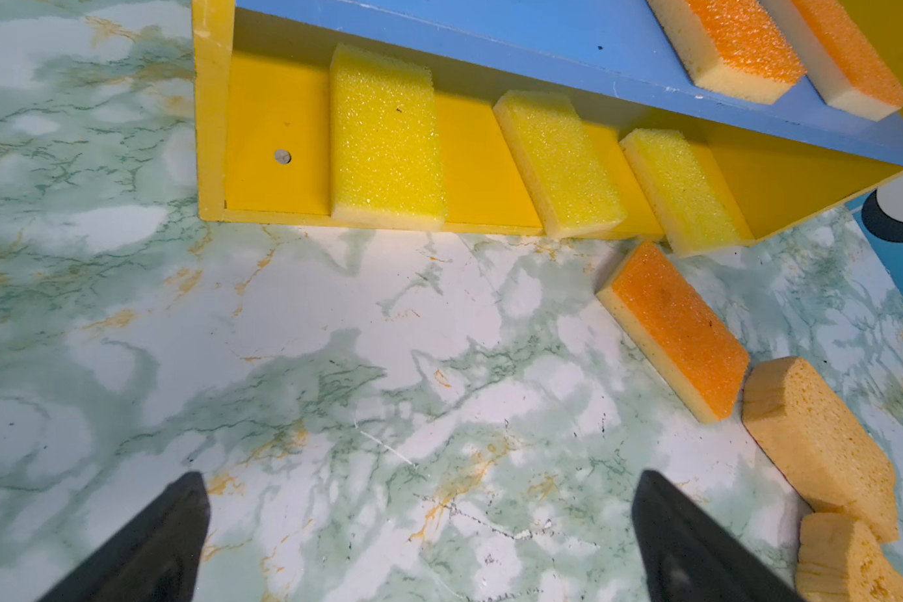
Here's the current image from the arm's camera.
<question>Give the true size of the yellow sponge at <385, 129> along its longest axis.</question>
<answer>4.6 in</answer>
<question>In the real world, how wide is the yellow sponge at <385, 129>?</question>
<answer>2.8 in</answer>
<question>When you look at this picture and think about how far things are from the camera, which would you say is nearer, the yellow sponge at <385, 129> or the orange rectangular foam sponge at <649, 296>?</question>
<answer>the yellow sponge</answer>
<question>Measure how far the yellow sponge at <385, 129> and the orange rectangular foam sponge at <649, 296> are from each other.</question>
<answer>9.0 in</answer>
